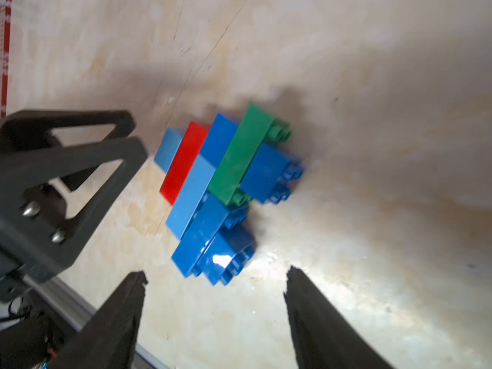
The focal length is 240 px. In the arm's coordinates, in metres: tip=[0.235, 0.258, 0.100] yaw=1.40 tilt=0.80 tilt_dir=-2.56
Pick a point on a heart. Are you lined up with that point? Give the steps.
Heart: at (219, 187)
Going straight down, the gripper lands at: (288, 240)
Offset right in the image ≈ -0.039 m
Offset up in the image ≈ 0.035 m
Image right, in the arm's axes = (cos(yaw), sin(yaw)) = (cos(1.40), sin(1.40)) = (0.170, 0.985)
Image up, in the arm's axes = (-sin(yaw), cos(yaw)) = (-0.985, 0.170)
Move = offset right × image right + offset up × image up = -0.039 × (0.170, 0.985) + 0.035 × (-0.985, 0.170) = (-0.041, -0.032) m
Target = tip + move = (0.235, 0.258) + (-0.041, -0.032) = (0.194, 0.226) m
Length of the move = √((-0.041)² + (-0.032)²) = 0.052 m
Lined up (within 0.02 m)? 0.052 ≥ 0.02, so no
